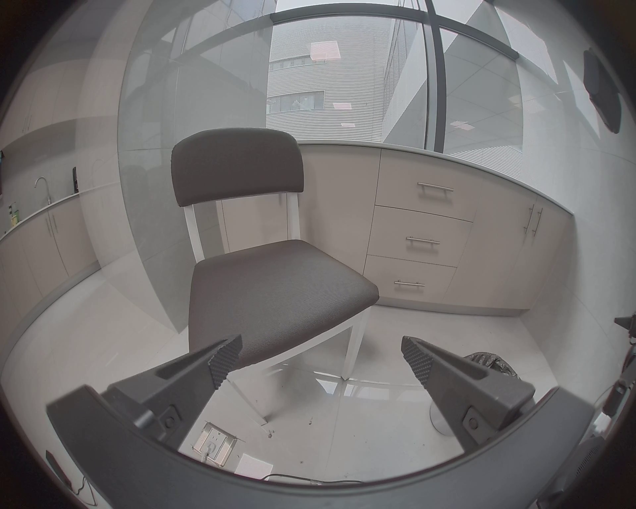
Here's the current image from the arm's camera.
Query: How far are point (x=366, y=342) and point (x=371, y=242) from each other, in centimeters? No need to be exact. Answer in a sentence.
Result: Taking depth into account, point (x=366, y=342) and point (x=371, y=242) are 45 cm apart.
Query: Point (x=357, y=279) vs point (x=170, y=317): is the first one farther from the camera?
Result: No
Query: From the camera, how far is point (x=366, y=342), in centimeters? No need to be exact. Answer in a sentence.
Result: Point (x=366, y=342) sits 71 cm from the camera.
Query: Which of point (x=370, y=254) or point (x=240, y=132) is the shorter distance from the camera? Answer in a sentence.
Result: Comparing point (x=370, y=254) and point (x=240, y=132), the smaller distance from the camera belongs to point (x=240, y=132).
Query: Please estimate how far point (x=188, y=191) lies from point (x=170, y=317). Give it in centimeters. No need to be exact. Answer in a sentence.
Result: From point (x=188, y=191) to point (x=170, y=317) it is 60 cm.
